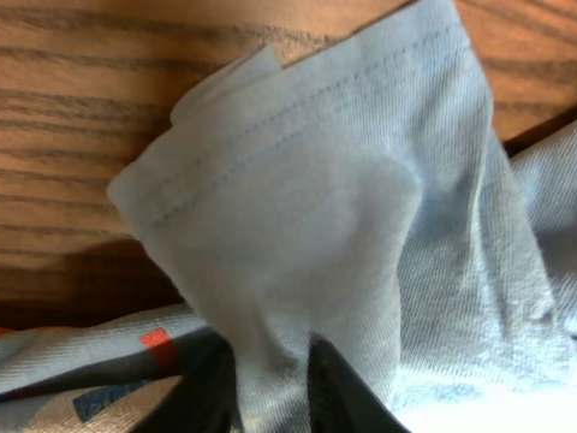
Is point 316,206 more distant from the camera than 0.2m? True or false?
false

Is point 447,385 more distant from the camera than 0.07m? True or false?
true

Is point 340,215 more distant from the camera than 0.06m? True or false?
true

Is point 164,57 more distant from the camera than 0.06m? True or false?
true

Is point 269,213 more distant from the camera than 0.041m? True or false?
true

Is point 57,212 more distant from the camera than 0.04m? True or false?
true

